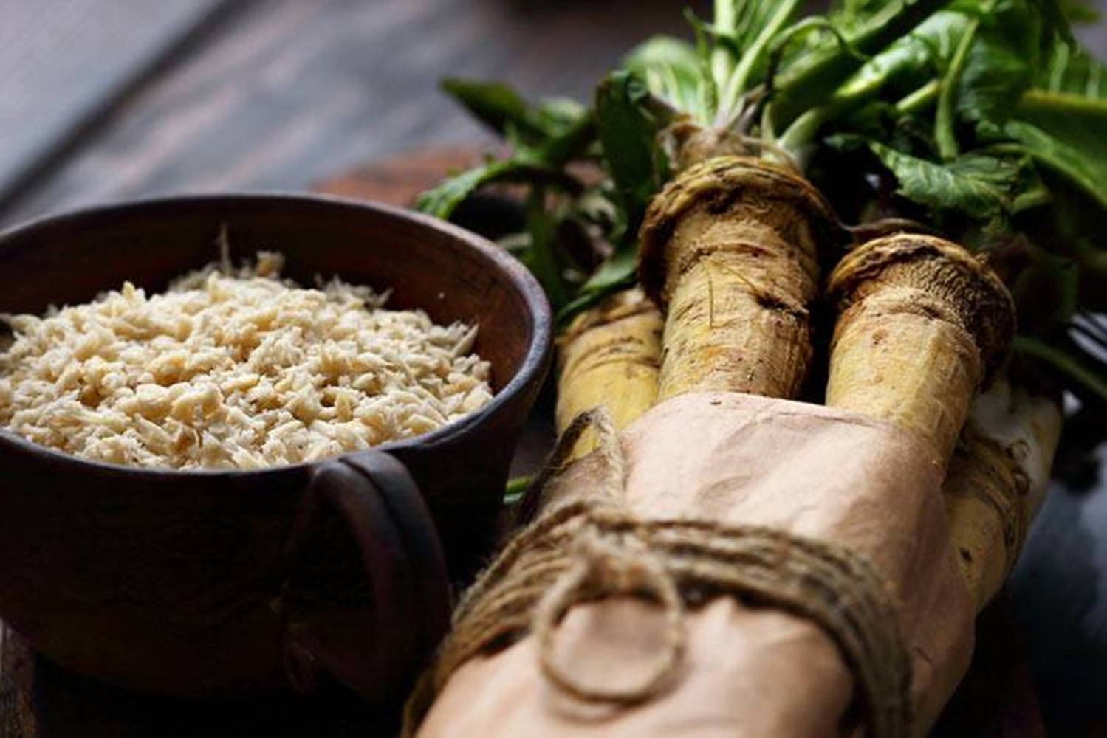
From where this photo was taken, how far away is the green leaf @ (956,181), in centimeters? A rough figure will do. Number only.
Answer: 54
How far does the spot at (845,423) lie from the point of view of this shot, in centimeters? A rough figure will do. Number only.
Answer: 45
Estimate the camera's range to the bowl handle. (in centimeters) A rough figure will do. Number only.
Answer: 45
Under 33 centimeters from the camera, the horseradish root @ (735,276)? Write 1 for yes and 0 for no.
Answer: 0
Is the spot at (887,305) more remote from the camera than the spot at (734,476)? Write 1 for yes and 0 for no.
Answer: 1
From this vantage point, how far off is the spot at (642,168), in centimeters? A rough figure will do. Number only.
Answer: 59
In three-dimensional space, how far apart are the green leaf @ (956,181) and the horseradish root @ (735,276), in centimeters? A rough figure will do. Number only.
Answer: 6
